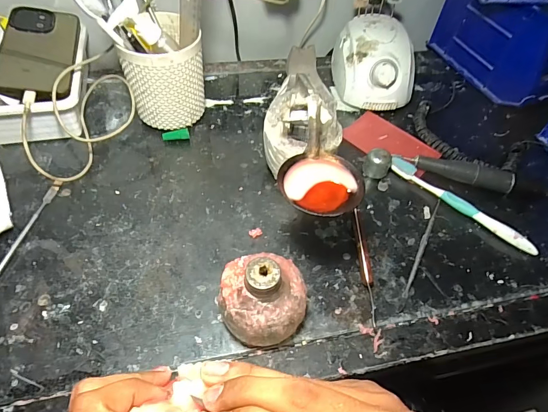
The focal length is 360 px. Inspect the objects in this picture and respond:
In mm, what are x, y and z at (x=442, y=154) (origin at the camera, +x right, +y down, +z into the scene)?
(220, -67, 472)

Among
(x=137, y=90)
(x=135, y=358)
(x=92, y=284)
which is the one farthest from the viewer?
(x=137, y=90)

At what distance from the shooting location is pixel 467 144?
491mm

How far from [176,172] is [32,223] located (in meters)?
0.157

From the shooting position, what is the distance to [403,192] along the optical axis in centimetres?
44.0

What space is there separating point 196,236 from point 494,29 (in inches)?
20.18

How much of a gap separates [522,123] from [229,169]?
0.428 meters

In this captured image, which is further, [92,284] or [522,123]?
[522,123]

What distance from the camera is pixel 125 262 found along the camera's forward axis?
1.187 ft

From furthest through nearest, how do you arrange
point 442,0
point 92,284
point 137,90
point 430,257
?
point 442,0 → point 137,90 → point 430,257 → point 92,284

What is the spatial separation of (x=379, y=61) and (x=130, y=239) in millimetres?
383

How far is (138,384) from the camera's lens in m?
0.200

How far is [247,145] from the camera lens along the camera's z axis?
0.471 metres

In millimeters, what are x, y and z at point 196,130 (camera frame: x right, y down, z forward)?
(-102, -99, 484)

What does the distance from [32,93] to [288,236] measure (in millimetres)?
323

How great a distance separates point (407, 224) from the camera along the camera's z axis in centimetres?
41.3

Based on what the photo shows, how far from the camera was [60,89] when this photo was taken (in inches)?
16.37

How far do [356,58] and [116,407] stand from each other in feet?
1.567

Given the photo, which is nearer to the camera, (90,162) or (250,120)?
(90,162)

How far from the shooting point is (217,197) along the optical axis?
418 millimetres

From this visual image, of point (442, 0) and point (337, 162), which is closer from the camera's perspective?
point (337, 162)

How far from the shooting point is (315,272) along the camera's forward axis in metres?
0.368

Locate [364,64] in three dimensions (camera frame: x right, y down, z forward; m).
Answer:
(0.122, -0.191, 0.493)
